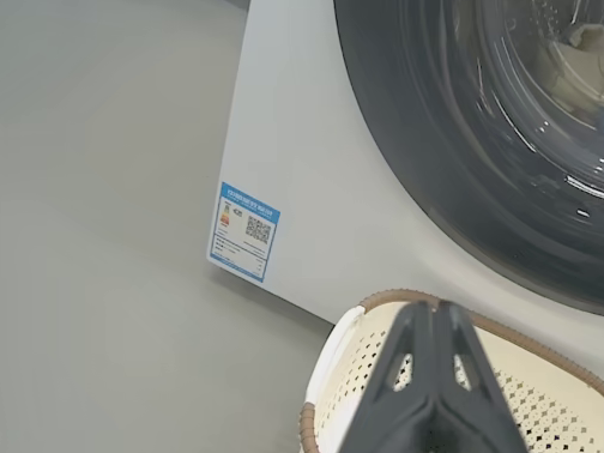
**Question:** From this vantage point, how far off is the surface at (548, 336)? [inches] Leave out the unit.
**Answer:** 20.6

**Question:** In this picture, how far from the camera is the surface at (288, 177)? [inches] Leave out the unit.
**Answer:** 22.1

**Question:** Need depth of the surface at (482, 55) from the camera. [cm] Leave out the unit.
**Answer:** 42.4

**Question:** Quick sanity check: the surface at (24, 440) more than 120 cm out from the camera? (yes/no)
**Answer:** no

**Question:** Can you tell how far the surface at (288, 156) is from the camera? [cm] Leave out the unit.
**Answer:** 54.7

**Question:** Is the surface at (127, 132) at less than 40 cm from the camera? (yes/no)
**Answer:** no

